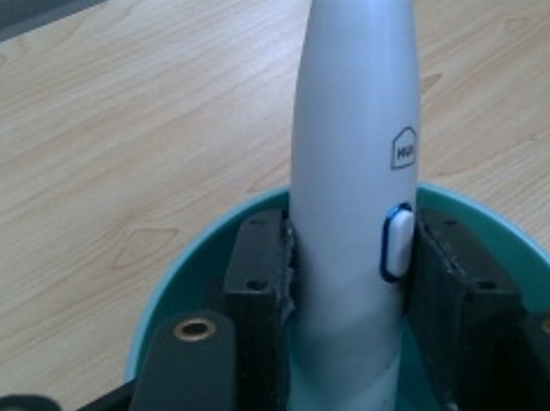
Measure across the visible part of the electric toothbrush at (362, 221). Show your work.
True size ~ 2.2 cm
Edge pixels: (291, 219), (411, 224)
Apparent size = sqrt((411 - 291)**2 + (224 - 219)**2) = 120 px
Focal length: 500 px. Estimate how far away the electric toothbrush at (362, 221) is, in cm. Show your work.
Depth = focal length * true size / apparent size = 500 * 2.2 / 120 = 9.2 cm
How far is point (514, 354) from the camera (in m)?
0.072
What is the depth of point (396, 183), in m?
0.090
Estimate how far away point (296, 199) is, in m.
0.095
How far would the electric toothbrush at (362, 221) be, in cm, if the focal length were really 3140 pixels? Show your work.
Depth = focal length * true size / apparent size = 3140 * 2.2 / 120 = 57.6 cm
